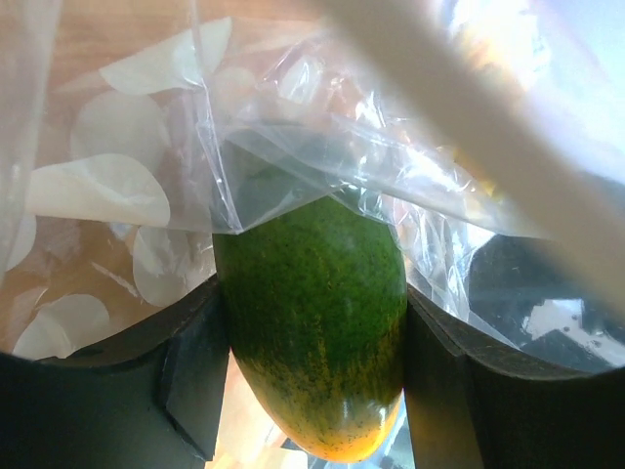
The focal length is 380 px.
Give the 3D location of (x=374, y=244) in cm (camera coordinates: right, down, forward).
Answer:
(1.5, 0.2, 10.5)

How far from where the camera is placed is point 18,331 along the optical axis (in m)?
0.10

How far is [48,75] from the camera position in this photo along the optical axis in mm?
88

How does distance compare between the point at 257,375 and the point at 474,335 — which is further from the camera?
the point at 257,375

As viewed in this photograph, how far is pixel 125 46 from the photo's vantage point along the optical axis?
0.10 meters

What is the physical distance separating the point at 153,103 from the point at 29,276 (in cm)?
5.7

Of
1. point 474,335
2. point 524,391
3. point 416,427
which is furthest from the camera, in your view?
point 416,427

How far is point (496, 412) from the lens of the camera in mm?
62

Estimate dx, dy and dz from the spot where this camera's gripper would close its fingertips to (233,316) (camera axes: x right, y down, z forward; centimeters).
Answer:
(-2.4, 0.5, -3.6)

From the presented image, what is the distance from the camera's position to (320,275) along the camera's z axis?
99 mm

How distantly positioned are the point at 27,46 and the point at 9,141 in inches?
0.84

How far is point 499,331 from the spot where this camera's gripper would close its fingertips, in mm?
383

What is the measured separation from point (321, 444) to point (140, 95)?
0.12 m

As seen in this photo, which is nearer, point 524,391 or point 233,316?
point 524,391

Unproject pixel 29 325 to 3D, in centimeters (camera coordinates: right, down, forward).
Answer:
(-7.8, 2.4, 10.1)

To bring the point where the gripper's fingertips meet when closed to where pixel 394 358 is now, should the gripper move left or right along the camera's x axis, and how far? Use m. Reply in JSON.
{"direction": "right", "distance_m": 0.023}

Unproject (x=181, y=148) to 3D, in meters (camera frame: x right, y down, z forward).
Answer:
(-0.043, -0.028, 0.120)

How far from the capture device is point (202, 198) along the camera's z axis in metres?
0.13

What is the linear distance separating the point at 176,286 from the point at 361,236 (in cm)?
7.5

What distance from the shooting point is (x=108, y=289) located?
4.68 inches

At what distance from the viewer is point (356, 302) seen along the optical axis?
10.1cm

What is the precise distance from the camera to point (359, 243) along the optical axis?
102 millimetres

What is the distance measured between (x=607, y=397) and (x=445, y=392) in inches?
1.86

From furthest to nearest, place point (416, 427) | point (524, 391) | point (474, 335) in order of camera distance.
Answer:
point (416, 427)
point (474, 335)
point (524, 391)

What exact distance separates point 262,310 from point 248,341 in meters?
0.01

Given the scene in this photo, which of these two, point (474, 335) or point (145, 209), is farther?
point (145, 209)

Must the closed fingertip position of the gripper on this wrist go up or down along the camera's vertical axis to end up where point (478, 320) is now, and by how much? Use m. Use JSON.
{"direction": "down", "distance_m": 0.082}
